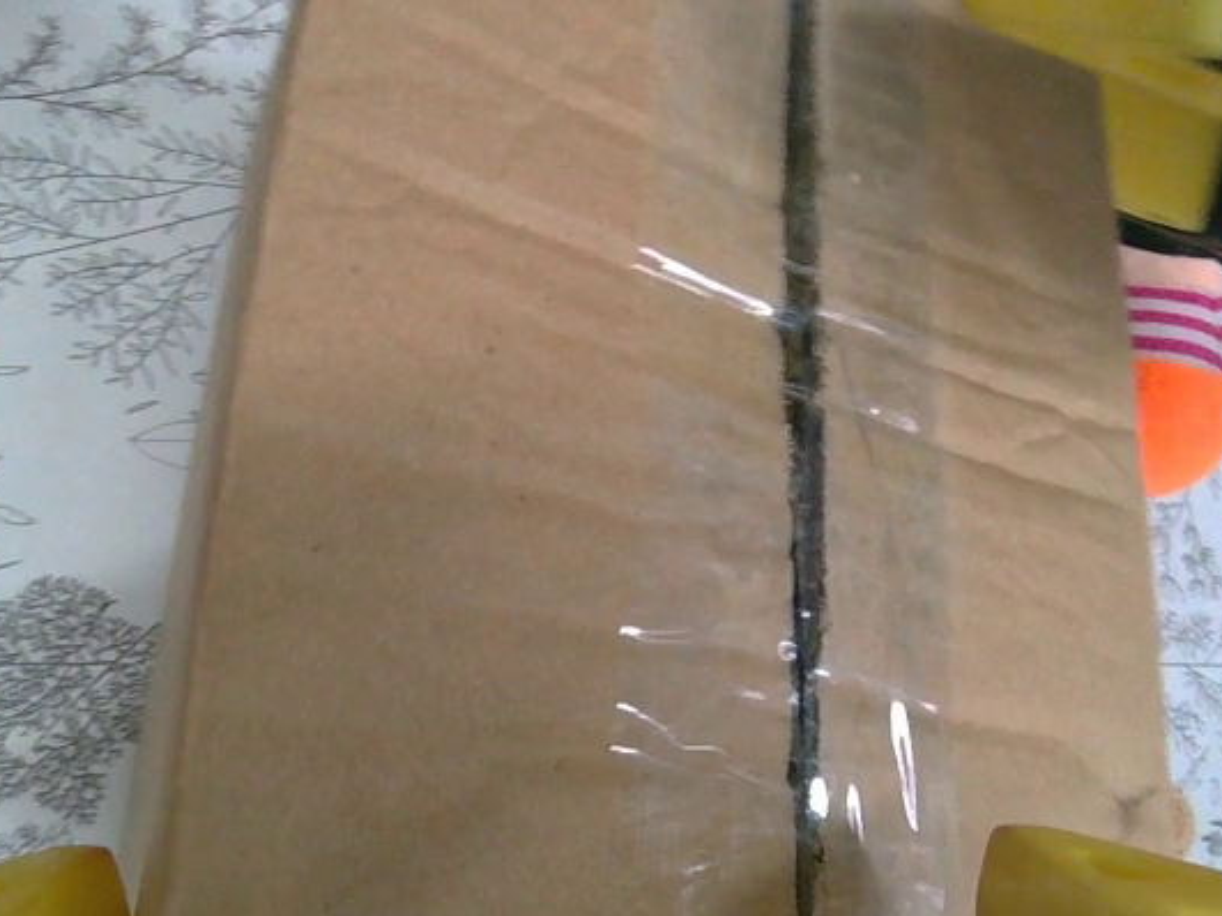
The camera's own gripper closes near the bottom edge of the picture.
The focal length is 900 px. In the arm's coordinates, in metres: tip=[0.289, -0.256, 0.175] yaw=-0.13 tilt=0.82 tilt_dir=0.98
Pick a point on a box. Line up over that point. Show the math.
Box: pixel (544, 578)
Going straight down, the gripper lands at: (523, 877)
Error right in the image: about 0.003 m
Error up in the image: about 0.035 m
Image right, in the arm's axes = (cos(yaw), sin(yaw)) = (cos(-0.13), sin(-0.13)) = (0.992, -0.130)
Image up, in the arm's axes = (-sin(yaw), cos(yaw)) = (0.130, 0.992)
Move = error right * image right + error up * image up = 0.003 * (0.992, -0.130) + 0.035 * (0.130, 0.992) = (0.008, 0.034) m
Target = tip + move = (0.289, -0.256) + (0.008, 0.034) = (0.297, -0.222) m
Length of the move = sqrt(0.008^2 + 0.034^2) = 0.035 m
Lined up before moving (within 0.02 m)? 0.035 >= 0.02, so no
